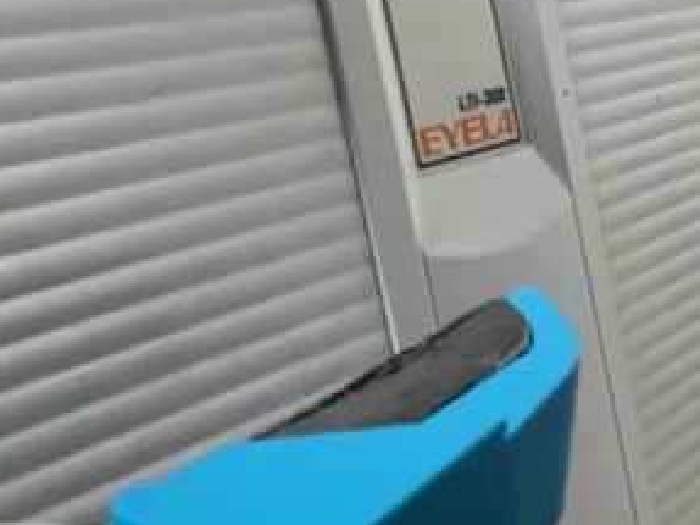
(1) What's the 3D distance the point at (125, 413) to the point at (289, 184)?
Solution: 4.4 centimeters
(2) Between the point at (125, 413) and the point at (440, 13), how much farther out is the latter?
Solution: 3.6 centimeters
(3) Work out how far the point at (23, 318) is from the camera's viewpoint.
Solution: 15.4 centimeters
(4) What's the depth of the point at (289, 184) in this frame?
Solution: 17.7 centimeters
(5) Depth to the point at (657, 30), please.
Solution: 23.3 centimeters
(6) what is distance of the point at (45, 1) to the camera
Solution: 15.5 centimeters
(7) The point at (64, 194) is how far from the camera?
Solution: 15.7 centimeters
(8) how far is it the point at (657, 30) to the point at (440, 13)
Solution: 6.1 centimeters
